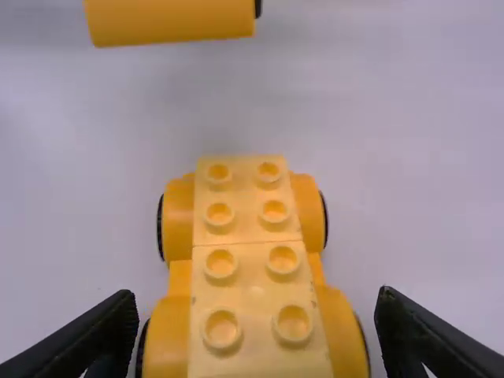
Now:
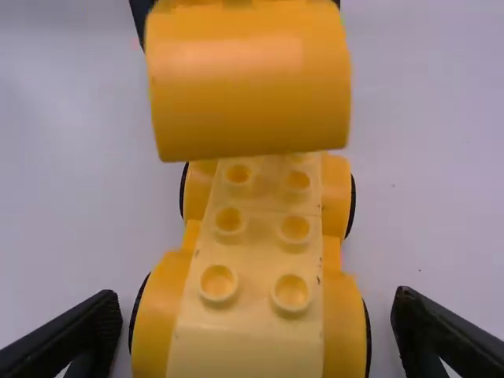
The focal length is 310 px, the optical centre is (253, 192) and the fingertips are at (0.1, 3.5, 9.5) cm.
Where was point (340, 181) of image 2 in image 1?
[311, 200]
